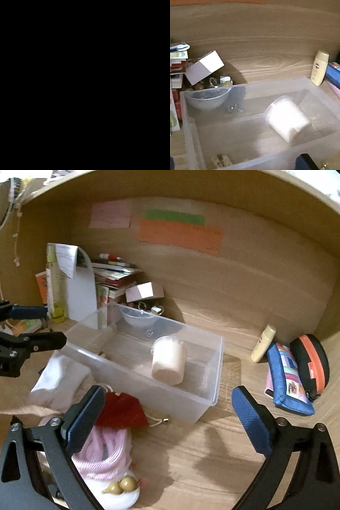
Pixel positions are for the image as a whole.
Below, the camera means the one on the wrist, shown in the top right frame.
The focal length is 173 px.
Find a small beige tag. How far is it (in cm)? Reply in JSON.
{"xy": [222, 160], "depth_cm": 24.7}
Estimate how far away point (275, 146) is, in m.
0.289
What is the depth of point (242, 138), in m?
0.302
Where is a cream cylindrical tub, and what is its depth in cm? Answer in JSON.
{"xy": [287, 119], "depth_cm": 26.6}
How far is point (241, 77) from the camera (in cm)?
42.3
